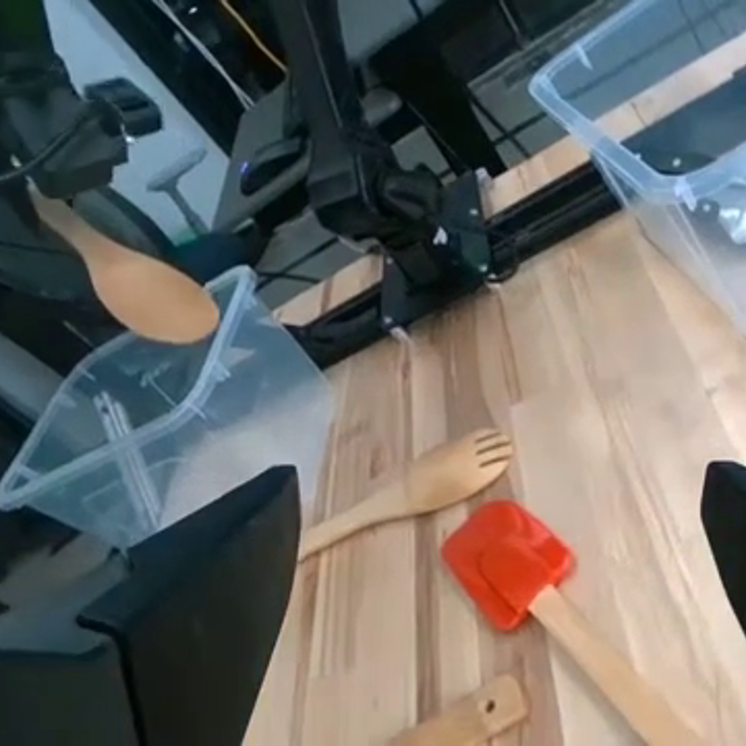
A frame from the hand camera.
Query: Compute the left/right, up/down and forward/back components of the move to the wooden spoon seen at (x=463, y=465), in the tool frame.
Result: 0.1 centimeters to the left / 18.3 centimeters down / 34.4 centimeters forward
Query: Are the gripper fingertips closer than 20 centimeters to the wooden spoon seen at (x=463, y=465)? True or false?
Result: false
